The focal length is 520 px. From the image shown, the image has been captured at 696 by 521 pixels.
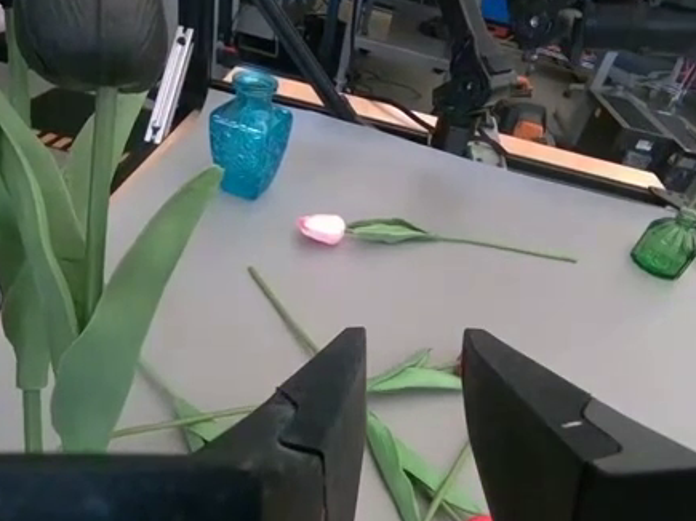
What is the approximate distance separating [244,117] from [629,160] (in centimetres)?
210.0

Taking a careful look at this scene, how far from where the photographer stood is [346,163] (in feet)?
2.205

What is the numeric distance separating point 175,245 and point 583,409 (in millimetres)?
100

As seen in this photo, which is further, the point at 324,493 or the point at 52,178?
the point at 52,178

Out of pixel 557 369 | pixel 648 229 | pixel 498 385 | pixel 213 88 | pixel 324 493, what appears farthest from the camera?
pixel 213 88

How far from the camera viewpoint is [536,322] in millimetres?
508

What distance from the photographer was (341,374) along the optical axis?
8.0cm

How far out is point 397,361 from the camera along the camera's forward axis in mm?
432

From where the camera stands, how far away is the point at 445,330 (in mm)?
472

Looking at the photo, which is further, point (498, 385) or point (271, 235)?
point (271, 235)

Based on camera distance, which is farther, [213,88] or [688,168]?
[688,168]

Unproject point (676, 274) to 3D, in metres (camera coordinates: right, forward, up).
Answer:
(0.402, 0.613, -0.017)

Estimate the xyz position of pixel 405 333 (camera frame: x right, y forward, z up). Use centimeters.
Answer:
(5.2, 46.0, -6.5)

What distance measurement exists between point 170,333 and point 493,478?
0.364m

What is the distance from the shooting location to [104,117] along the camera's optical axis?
125 millimetres

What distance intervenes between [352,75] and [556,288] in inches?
104.39

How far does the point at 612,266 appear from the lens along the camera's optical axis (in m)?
0.614

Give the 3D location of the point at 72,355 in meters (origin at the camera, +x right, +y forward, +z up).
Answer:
(-0.068, 0.130, -0.024)

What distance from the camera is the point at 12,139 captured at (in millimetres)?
124

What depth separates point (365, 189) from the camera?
24.99 inches

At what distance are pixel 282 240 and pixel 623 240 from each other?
1.487 ft

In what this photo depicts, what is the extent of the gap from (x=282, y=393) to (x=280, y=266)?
1.402 feet

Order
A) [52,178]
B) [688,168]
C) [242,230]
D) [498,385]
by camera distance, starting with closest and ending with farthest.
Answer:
[498,385] → [52,178] → [242,230] → [688,168]
